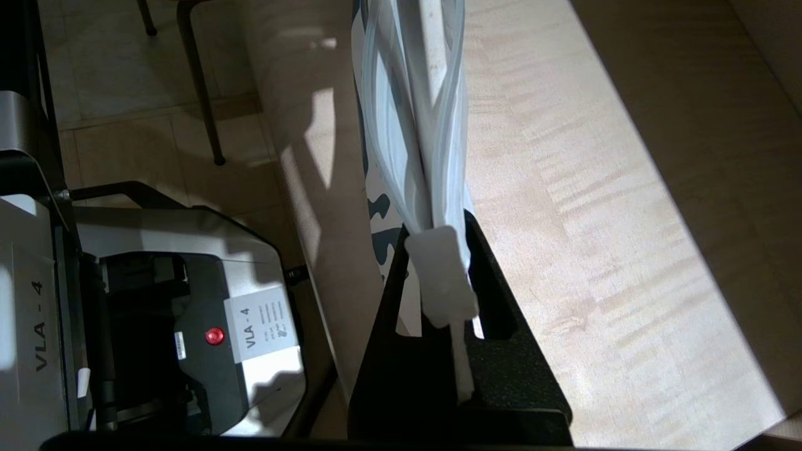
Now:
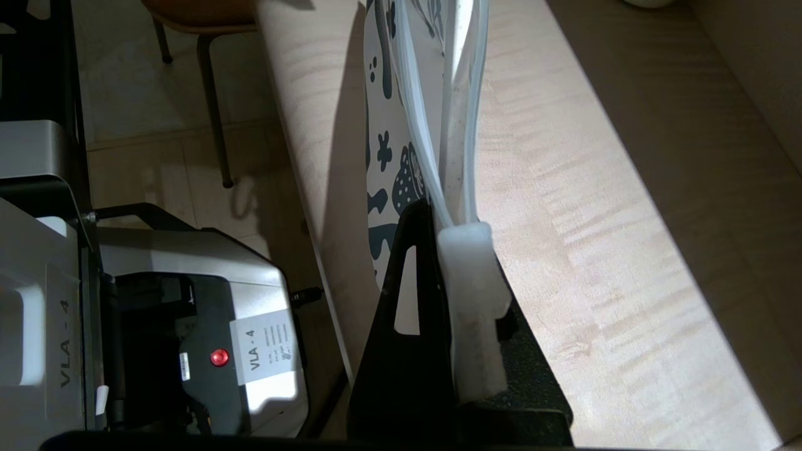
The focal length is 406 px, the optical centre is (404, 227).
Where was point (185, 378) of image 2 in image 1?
[181, 357]
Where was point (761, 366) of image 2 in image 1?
[766, 337]
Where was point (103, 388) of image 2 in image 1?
[84, 371]
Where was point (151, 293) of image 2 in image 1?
[143, 273]
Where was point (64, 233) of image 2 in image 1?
[33, 211]
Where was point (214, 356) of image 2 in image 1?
[209, 334]
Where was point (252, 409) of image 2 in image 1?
[249, 387]
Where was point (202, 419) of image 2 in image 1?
[201, 397]
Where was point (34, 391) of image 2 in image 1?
[5, 376]
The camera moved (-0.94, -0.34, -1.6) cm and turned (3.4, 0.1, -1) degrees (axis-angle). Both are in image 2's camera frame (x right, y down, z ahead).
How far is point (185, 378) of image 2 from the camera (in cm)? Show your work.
Same point in image 1: (181, 357)
Lens distortion: small
With the camera's turn undone = (181, 357) rotated by (-3.4, -0.1, 1) degrees = (173, 380)
Shift in x = 173 - 185 = -12 px
Pixels from centre = 173 - 404 = -231 px
Depth = (focal length · move right - pixels from centre · move ahead) / shift = (406 · (-0.94) - (-231) · (-1.6)) / (-12) = (-381.64 - 369.6) / (-12) = -751.24 / (-12) = 62.6 cm
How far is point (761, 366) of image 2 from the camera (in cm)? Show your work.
Same point in image 1: (766, 337)
Lens distortion: small
With the camera's turn undone = (766, 337) rotated by (-3.4, -0.1, 1) degrees = (769, 370)
Shift in x = 769 - 761 = 8 px, too small to triangulate
Depth by eye ≈ 24.5 cm
